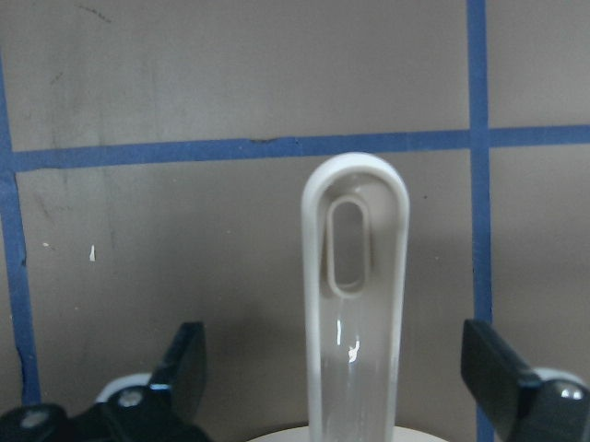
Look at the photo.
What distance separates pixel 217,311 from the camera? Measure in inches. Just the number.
8.7

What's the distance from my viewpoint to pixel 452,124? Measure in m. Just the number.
0.220

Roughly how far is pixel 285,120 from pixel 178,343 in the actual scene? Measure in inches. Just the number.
5.1

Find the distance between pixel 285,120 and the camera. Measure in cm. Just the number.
21.6

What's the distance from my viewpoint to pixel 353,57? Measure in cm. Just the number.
21.5

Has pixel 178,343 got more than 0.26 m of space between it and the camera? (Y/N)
N.

